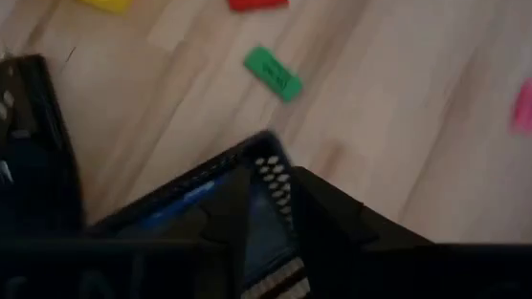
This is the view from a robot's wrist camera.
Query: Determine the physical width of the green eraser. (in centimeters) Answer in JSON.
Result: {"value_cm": 2.0}
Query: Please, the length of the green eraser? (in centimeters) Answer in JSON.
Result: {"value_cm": 5.1}
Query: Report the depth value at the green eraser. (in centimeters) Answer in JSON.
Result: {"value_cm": 24.8}
